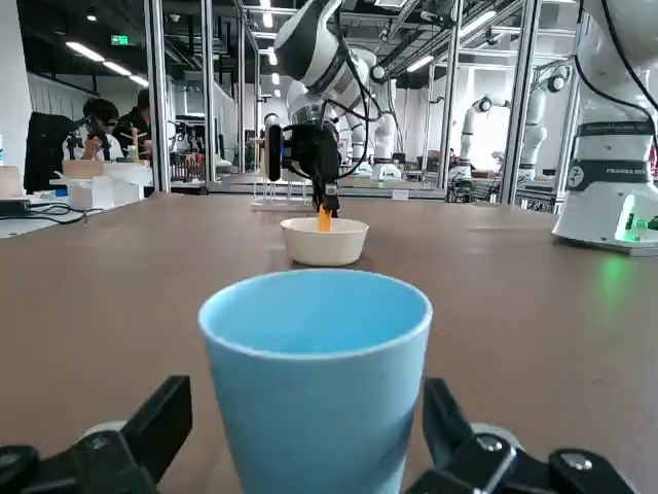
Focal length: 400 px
To center the gripper's aim on the cup near (315,381), which vertical direction in the camera picture?

up

Left/right offset of the cup near (315,381) with respect to the end effector? Report lengths in mm.

right by 5 mm

